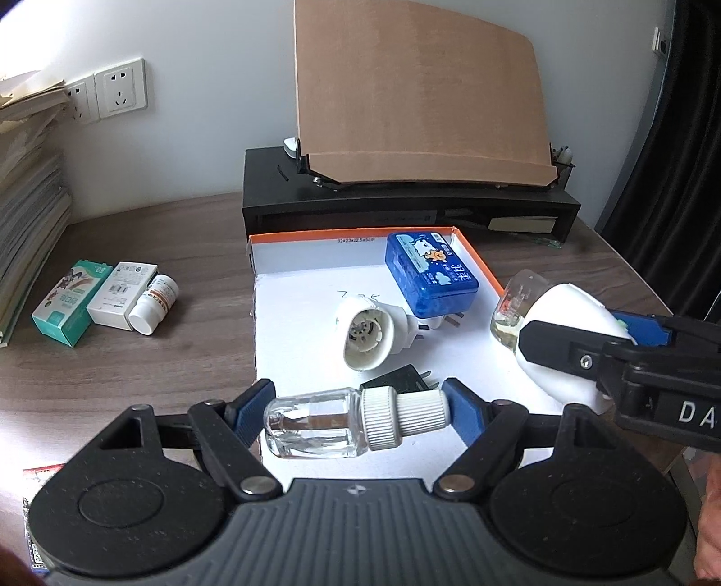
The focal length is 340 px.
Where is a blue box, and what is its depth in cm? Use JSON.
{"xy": [430, 275], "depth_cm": 28.2}
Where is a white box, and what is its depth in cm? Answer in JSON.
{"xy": [121, 295], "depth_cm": 28.4}
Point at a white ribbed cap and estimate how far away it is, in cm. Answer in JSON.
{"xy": [381, 418], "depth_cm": 11.5}
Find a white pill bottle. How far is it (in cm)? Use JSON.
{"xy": [152, 304], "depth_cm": 27.9}
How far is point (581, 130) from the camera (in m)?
0.580
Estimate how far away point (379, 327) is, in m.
0.261
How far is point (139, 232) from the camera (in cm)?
41.0
